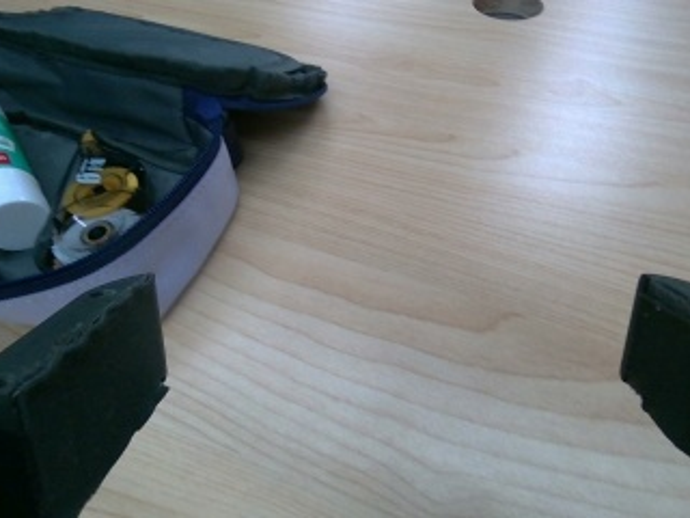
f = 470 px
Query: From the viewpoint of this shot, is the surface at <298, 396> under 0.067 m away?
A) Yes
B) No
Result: B
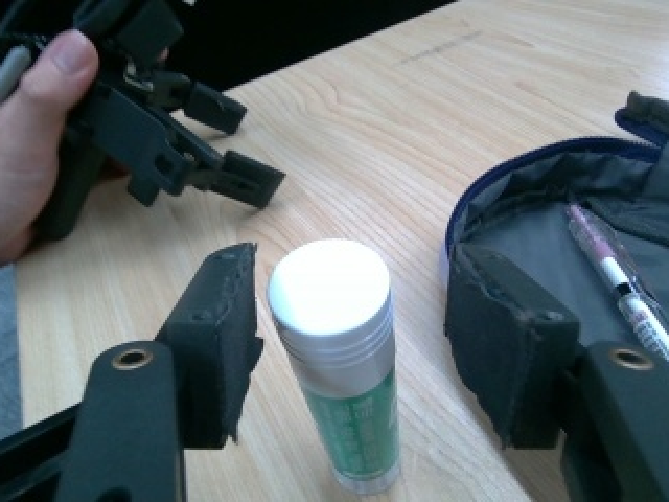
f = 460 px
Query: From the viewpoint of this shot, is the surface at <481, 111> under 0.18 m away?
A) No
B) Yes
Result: A
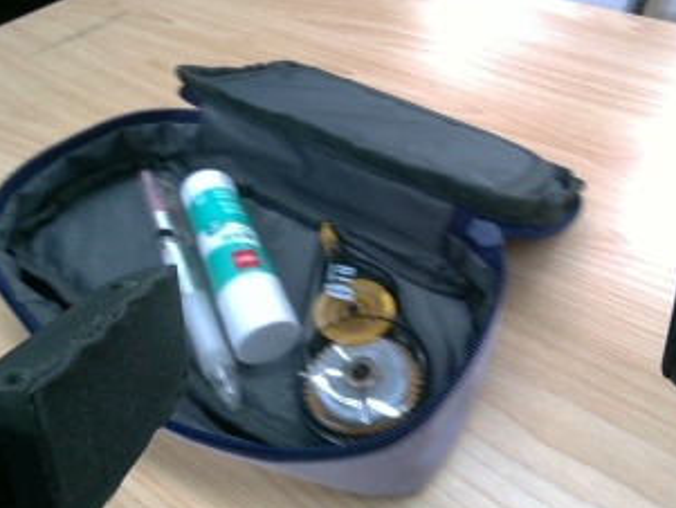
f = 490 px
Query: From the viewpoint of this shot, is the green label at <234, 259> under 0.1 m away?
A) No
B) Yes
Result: A
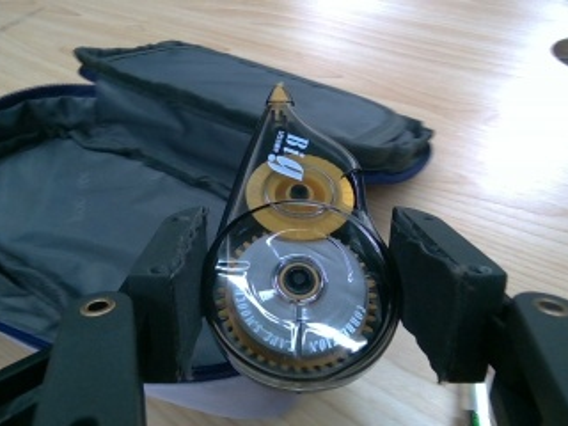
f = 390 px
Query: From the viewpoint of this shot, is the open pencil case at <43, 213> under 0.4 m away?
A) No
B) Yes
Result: B
